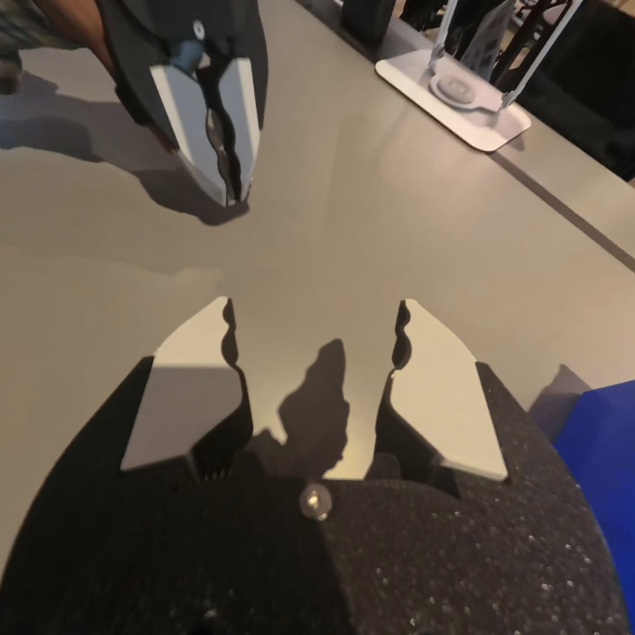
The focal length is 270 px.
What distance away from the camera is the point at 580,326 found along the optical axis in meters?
0.27

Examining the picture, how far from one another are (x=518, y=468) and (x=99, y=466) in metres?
0.09

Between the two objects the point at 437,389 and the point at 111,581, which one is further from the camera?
the point at 437,389

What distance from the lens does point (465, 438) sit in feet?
0.21

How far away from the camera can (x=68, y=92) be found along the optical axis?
0.901 ft

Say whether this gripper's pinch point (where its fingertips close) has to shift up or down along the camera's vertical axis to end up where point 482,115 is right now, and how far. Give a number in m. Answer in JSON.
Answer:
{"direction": "up", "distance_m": 0.295}

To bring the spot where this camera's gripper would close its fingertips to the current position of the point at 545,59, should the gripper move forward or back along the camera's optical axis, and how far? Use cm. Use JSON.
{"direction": "forward", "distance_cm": 70.3}

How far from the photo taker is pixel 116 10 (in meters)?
0.13

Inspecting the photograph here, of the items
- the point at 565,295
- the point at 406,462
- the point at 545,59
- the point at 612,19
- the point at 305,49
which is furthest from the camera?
the point at 545,59

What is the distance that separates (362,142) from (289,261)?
8.13 inches

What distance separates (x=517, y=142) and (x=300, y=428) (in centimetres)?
50.6

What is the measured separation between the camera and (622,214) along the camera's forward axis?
368 millimetres

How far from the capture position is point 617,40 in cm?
72.6

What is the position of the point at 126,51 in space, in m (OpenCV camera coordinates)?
(-0.100, -0.139, 0.140)

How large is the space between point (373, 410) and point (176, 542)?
0.17 m

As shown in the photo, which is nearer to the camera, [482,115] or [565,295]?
[565,295]

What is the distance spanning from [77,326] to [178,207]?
12.7 cm

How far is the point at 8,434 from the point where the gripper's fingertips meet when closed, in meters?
0.20

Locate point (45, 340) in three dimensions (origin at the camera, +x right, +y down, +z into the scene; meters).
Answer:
(-0.183, 0.015, 0.179)

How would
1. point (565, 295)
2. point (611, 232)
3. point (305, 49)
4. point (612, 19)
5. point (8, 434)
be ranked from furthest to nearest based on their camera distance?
point (612, 19) > point (305, 49) > point (611, 232) > point (565, 295) > point (8, 434)

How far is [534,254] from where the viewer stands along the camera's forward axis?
0.30 meters

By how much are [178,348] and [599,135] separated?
52.47 inches

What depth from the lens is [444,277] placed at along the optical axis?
26.5 centimetres

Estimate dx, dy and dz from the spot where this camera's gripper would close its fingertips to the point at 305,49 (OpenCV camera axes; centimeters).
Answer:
(-1.8, -38.9, 25.3)

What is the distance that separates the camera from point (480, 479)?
0.06m

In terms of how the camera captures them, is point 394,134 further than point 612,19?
No

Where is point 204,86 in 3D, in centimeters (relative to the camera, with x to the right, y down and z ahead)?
(-7.7, -15.8, 18.2)
